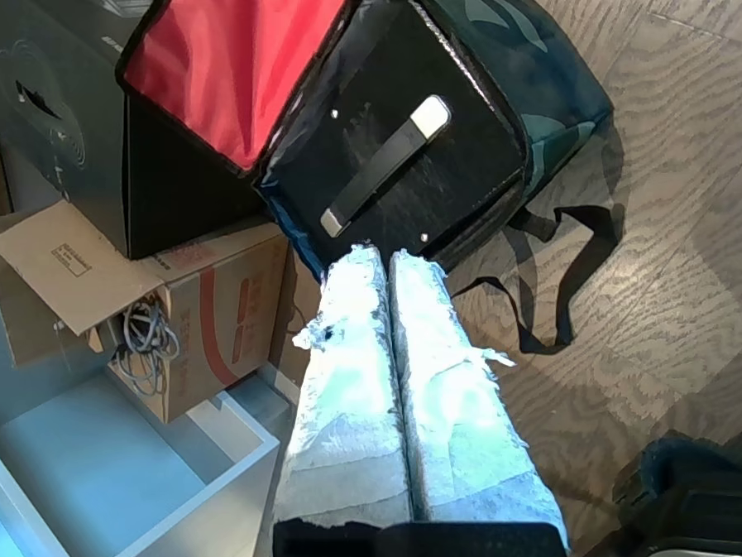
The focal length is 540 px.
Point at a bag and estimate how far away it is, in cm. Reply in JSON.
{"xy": [397, 112], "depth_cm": 46.6}
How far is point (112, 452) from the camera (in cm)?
121.1
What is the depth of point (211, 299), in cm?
77.3
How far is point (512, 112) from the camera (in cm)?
38.6
